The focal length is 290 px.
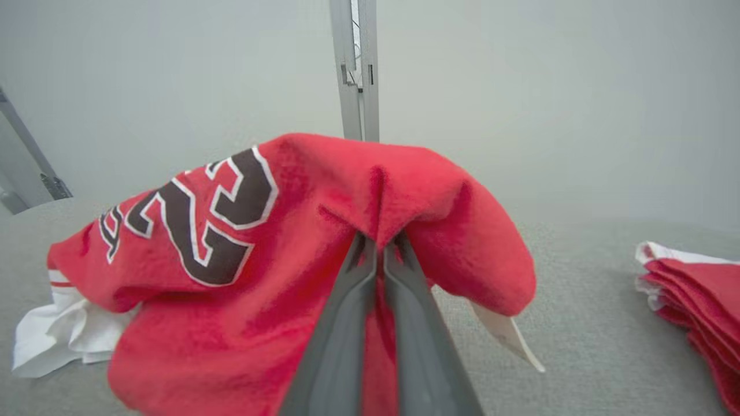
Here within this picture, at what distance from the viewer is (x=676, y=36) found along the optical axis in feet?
1.372

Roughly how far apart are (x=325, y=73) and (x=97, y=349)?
0.526 m

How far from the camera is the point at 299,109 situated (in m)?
0.607

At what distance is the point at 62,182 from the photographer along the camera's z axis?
0.877 m

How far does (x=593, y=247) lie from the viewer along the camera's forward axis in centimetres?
28.9

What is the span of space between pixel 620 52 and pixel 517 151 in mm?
219

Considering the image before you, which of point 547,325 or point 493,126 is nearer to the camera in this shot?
point 547,325

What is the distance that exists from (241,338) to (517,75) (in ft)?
1.850

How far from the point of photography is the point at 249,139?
2.183 ft

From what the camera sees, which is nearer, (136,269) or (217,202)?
(217,202)

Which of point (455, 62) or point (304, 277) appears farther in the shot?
point (455, 62)

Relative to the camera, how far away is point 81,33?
23.53 inches

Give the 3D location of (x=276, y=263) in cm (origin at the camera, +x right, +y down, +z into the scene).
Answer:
(-4.8, 2.9, 14.5)

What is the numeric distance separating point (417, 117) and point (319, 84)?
8.18 inches

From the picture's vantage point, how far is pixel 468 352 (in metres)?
0.196

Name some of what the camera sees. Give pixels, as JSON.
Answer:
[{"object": "pale label", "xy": [503, 334]}]

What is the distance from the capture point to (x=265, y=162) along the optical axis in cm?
13.0

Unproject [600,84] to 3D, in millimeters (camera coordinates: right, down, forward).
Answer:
(396, -211, 478)
